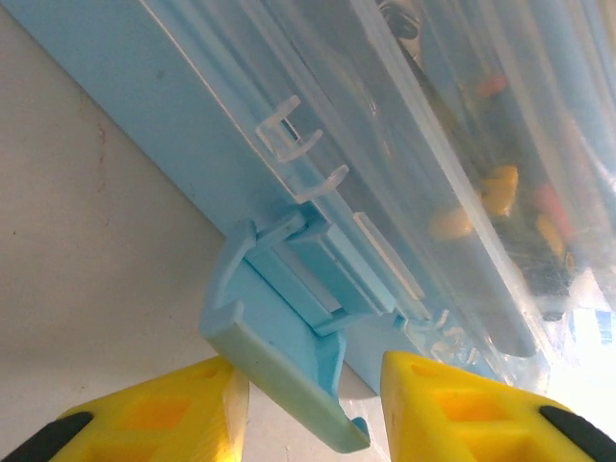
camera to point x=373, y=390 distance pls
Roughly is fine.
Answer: 0.20 meters
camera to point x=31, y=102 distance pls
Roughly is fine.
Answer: 0.12 meters
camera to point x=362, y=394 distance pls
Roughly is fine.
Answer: 0.19 meters
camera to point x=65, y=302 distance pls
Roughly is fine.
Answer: 0.12 meters
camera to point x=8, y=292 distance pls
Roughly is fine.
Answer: 0.11 meters
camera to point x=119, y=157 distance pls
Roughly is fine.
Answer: 0.13 meters
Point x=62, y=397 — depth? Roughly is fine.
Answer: 0.11 meters
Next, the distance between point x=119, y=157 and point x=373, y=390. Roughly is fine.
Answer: 0.16 meters
